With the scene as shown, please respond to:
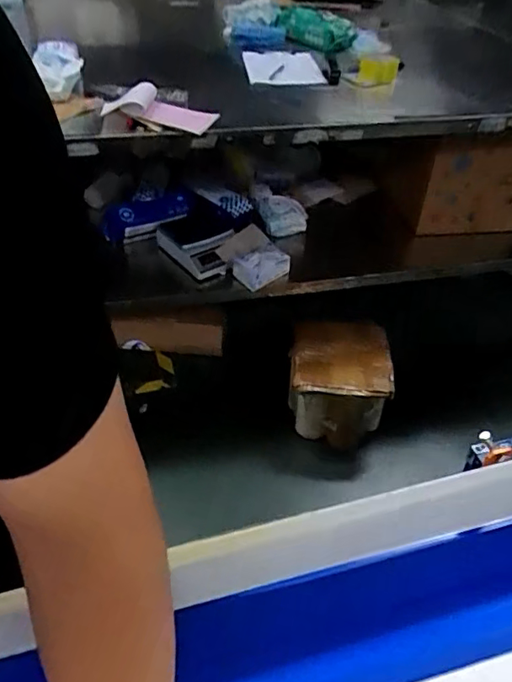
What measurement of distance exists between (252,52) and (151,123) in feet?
1.286

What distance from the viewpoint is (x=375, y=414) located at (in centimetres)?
148.4

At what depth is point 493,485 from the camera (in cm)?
49.2

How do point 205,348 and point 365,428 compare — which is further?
point 205,348

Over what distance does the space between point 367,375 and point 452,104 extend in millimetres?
664

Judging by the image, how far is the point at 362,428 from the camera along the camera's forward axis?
59.01 inches

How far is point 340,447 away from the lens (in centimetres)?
155.0

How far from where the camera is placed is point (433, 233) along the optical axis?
163.1 cm

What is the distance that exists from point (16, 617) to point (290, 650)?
0.223m

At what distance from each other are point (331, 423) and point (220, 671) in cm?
102.6

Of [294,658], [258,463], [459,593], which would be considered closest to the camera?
[294,658]

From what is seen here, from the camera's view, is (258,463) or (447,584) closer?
(447,584)

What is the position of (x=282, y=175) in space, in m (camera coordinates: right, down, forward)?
(0.082, -0.511, 1.676)

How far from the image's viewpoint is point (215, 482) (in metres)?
1.657

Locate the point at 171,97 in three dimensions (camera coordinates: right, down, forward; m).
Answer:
(-0.177, -0.511, 1.137)

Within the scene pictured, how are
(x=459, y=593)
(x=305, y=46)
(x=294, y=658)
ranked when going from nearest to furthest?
(x=294, y=658) < (x=459, y=593) < (x=305, y=46)

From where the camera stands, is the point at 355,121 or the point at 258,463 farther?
the point at 258,463

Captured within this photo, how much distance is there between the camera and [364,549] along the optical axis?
1.637 feet

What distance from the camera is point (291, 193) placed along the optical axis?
166.9 cm

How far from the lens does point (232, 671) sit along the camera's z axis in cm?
44.7

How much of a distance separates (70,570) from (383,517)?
269mm

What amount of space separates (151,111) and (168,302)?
605 mm

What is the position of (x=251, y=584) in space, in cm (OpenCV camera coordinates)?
(-0.4, 22.0, 48.9)
